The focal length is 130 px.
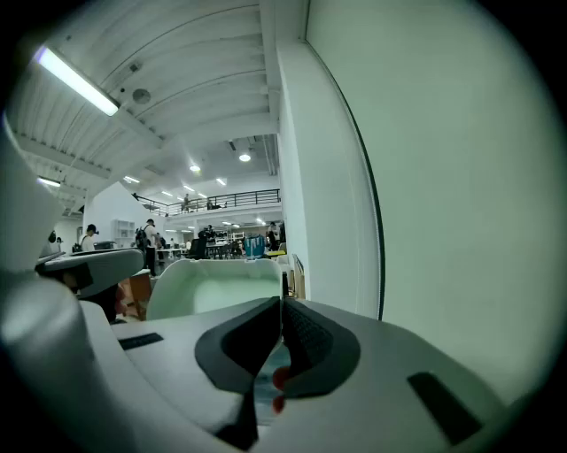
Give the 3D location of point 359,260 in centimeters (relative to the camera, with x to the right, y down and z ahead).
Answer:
(23.1, 10.2, 37.6)

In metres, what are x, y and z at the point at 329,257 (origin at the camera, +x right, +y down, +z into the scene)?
(0.131, 0.086, 0.376)

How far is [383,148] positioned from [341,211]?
0.742ft

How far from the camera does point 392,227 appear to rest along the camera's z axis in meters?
0.31

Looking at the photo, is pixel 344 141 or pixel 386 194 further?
pixel 344 141

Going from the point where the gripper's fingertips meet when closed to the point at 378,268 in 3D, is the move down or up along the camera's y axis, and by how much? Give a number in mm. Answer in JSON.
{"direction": "down", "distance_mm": 80}

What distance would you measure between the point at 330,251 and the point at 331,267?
4.8cm

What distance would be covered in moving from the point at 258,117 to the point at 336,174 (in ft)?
6.63

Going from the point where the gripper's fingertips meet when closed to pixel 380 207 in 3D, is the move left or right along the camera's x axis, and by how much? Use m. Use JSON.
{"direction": "right", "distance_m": 0.296}

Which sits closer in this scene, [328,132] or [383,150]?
[383,150]

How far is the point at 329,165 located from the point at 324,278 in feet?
1.17

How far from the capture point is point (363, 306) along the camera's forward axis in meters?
0.37

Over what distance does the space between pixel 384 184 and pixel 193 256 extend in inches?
129.00

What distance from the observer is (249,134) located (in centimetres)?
171.8

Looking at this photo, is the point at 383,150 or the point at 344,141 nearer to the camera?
the point at 383,150

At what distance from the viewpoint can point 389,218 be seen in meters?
0.32

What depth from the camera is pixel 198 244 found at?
2655 mm

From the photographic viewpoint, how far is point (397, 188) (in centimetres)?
27.9

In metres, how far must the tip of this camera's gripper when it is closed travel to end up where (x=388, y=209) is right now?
0.39

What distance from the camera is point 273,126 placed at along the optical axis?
1676mm

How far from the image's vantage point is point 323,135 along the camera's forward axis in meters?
0.40

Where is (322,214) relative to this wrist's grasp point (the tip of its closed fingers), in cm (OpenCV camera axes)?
(12.0, -9.2, 27.8)

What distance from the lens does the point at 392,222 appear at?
1.022 feet

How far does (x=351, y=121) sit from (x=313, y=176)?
0.963ft

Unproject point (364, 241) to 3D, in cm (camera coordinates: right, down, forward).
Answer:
(25.0, 4.2, 38.0)
